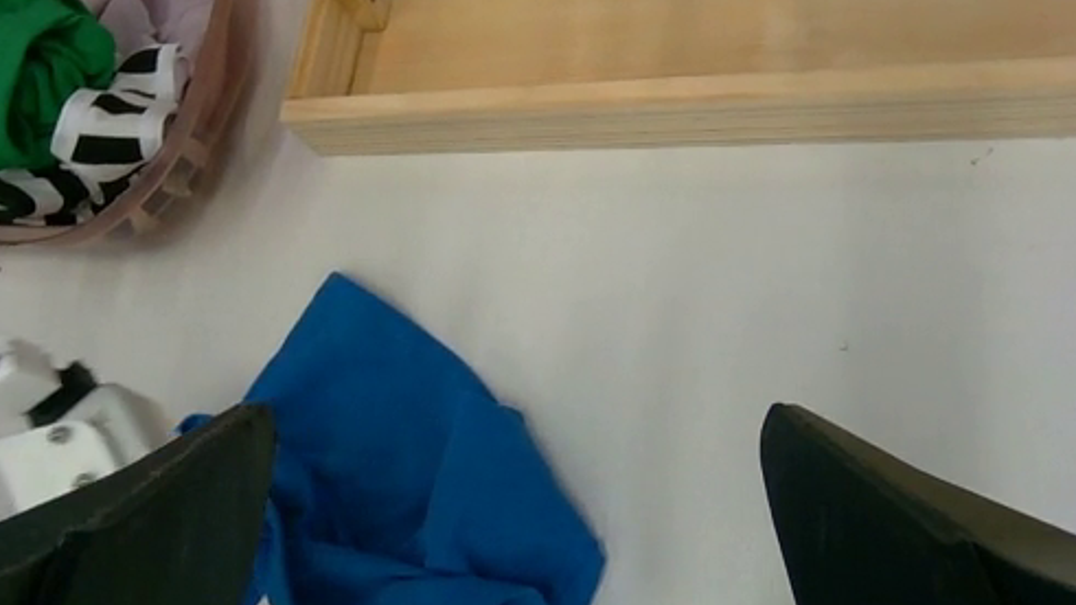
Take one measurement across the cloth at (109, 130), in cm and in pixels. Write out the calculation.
Actual size ≈ 15.5 cm
Opposite edges: (12, 222), (183, 62)
Size in the image = sqrt((183 - 12)^2 + (222 - 62)^2) = 234 px
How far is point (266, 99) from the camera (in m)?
0.64
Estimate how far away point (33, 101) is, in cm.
53.7
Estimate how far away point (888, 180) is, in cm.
46.3
